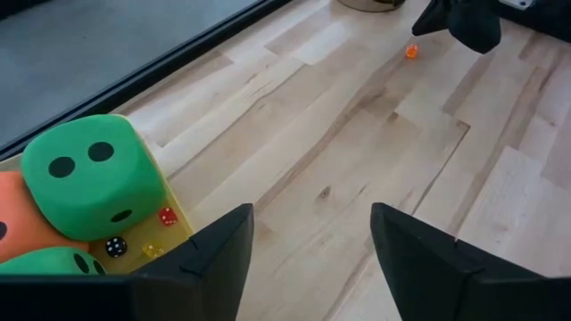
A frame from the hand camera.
<question>My fingers vs the small dark blue die @ (116, 244): how far apart, left to right, in inches?</question>
<answer>left by 6.7</answer>
<question>Determine the axial distance between the fingertips and the small dark blue die @ (116, 244). Answer in inches. Just the number.</question>
<answer>5.0</answer>
